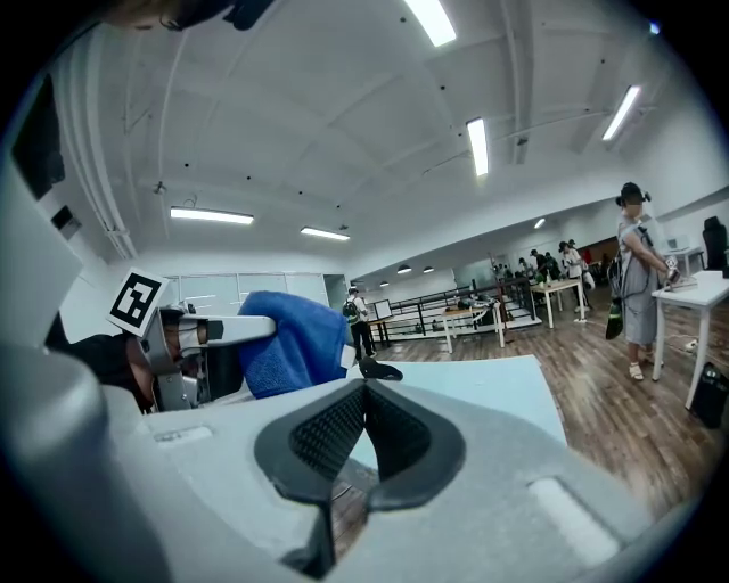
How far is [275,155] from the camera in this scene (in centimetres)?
197.4

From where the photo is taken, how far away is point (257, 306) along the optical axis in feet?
0.640

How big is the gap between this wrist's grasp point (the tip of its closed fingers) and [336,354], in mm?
95

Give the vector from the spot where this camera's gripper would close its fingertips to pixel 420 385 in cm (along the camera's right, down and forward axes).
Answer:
(26.7, 40.1, 66.4)

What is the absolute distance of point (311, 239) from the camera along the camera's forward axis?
4368 mm

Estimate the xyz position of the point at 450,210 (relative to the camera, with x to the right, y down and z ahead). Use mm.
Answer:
(1839, -1863, 3406)

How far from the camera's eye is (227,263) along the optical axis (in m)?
2.709

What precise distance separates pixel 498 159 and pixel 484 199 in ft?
2.940

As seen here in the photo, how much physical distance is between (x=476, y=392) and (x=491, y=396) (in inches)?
2.76

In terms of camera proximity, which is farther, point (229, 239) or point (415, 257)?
point (415, 257)

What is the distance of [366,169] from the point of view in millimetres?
2749

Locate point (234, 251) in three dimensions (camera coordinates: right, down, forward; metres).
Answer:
(-2.637, -0.835, 2.836)

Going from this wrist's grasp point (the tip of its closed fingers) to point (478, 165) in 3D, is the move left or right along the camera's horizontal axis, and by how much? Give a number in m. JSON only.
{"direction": "right", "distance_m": 1.562}

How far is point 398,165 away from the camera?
2.766 meters

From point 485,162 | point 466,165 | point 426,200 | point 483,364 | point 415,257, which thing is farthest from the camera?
point 415,257

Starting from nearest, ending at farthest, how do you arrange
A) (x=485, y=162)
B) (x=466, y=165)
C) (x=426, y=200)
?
(x=485, y=162) → (x=466, y=165) → (x=426, y=200)

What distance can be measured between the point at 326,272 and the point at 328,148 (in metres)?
3.014

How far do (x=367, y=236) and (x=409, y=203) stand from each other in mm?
1444

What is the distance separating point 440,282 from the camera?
21.205 ft

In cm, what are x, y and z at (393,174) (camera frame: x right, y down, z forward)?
(50.5, -235.4, 299.6)

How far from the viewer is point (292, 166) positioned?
2.283m

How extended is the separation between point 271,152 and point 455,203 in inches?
142.73

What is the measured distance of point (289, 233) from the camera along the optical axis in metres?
3.876

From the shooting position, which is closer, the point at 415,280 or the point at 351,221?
the point at 351,221

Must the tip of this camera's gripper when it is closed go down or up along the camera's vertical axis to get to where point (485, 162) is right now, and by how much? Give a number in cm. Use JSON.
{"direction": "up", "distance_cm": 186.2}

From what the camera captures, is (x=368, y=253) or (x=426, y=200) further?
(x=368, y=253)

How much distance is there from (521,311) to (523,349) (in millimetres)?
2113
